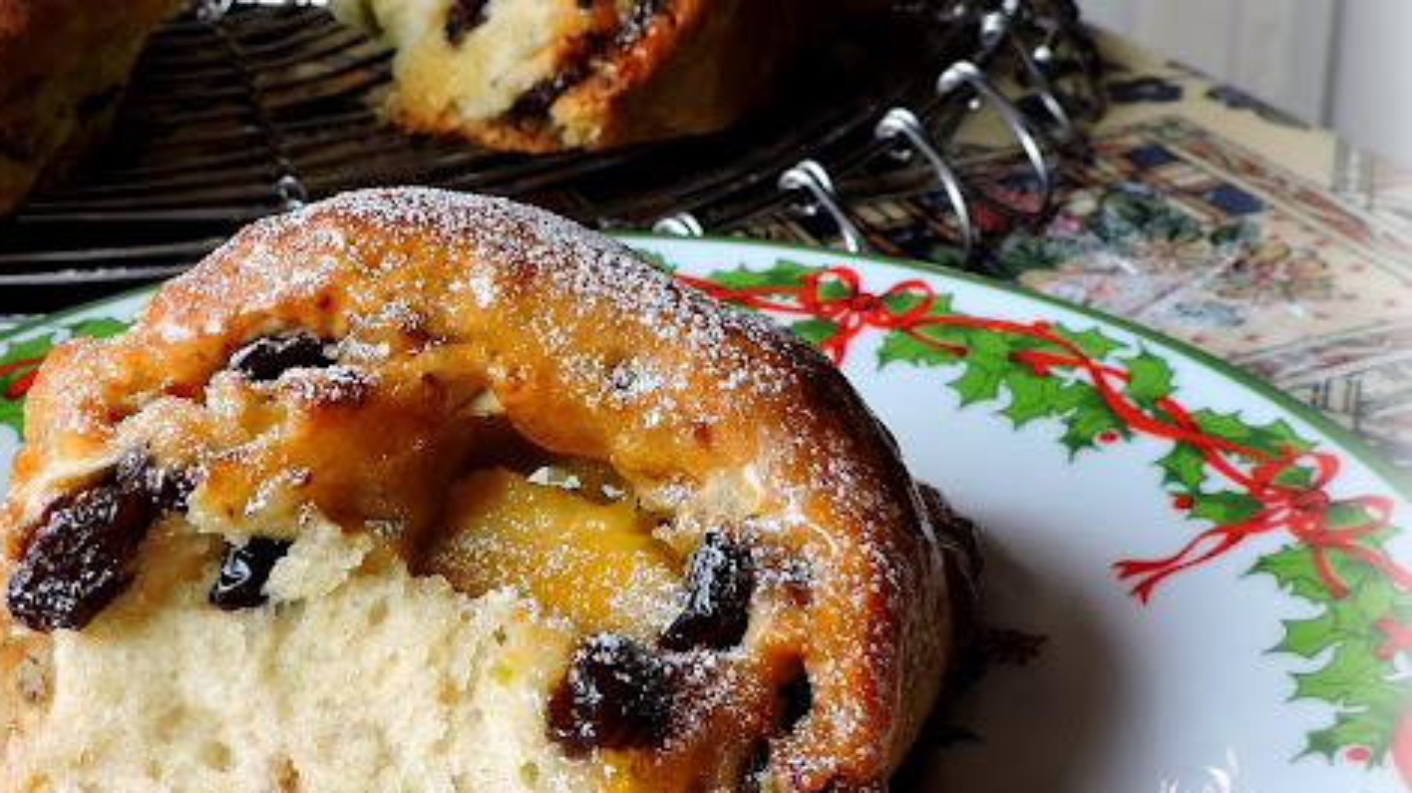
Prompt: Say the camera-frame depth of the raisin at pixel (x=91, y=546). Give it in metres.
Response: ~0.262 m

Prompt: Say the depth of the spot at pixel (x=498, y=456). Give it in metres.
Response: ~0.272 m

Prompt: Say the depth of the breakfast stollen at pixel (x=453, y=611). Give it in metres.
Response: ~0.262 m

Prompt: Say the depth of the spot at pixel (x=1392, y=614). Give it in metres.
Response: ~0.271 m

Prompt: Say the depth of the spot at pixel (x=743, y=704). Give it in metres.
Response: ~0.250 m

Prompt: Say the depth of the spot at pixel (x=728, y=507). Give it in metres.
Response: ~0.259 m

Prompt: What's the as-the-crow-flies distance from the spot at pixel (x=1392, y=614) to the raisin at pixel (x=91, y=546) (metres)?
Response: ~0.120 m

